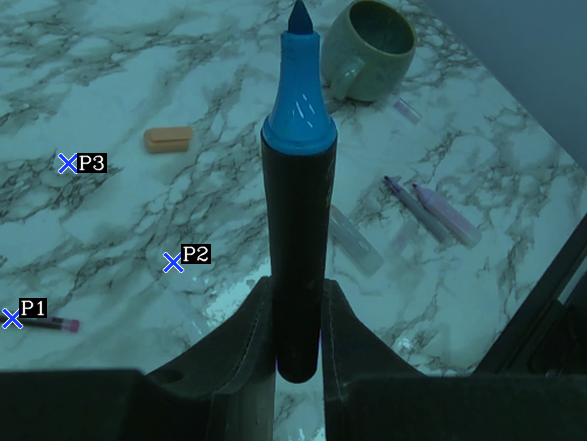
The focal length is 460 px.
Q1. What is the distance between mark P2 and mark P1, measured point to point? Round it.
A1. 0.13 meters

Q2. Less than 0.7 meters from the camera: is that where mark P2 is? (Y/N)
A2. Y

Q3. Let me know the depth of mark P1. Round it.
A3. 0.35 meters

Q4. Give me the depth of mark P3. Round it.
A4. 0.43 meters

